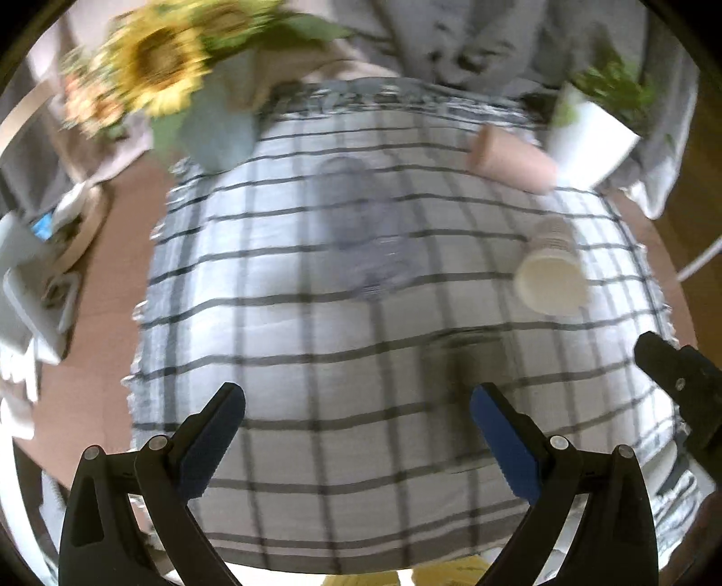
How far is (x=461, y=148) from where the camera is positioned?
327 mm

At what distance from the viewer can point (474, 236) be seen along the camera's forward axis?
263 millimetres

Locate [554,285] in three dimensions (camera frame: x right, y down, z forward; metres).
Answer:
(0.174, -0.018, 0.199)

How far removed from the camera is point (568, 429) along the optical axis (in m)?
0.18

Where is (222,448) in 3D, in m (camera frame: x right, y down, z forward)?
(-0.048, 0.051, 0.080)

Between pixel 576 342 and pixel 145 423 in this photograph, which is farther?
pixel 576 342

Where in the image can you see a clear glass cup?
(469, 365)

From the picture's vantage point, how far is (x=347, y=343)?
0.22 m

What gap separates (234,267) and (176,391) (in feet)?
0.42

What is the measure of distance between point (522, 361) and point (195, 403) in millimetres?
287

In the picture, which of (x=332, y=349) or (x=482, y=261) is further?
(x=482, y=261)

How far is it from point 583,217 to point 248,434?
478mm

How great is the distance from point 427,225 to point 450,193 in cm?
6.2

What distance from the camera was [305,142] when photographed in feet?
1.07

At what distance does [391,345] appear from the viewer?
8.69 inches

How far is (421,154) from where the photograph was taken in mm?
316

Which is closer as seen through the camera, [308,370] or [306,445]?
[306,445]

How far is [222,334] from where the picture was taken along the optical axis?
22.1cm
